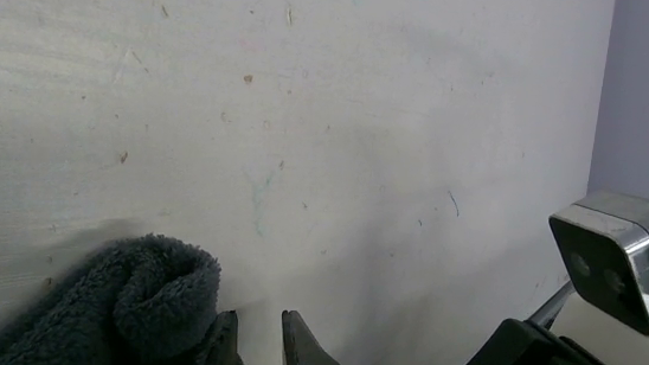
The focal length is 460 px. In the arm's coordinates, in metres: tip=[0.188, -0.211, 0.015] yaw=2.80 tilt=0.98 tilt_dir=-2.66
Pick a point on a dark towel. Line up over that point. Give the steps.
Dark towel: at (139, 306)
Going straight down, the gripper lands at: (232, 308)
Offset right in the picture ≈ -0.042 m
Offset up in the picture ≈ 0.015 m
Picture right, in the arm's axes = (cos(yaw), sin(yaw)) = (cos(2.80), sin(2.80)) = (-0.942, 0.335)
Picture up, in the arm's axes = (-sin(yaw), cos(yaw)) = (-0.335, -0.942)
Move = offset right · picture right + offset up · picture up = -0.042 · (-0.942, 0.335) + 0.015 · (-0.335, -0.942) = (0.035, -0.028) m
Goal = tip + move = (0.188, -0.211) + (0.035, -0.028) = (0.223, -0.239) m
Distance to move = √(0.035² + (-0.028)²) = 0.045 m
Lined up to begin with (within 0.02 m)? 0.045 ≥ 0.02, so no
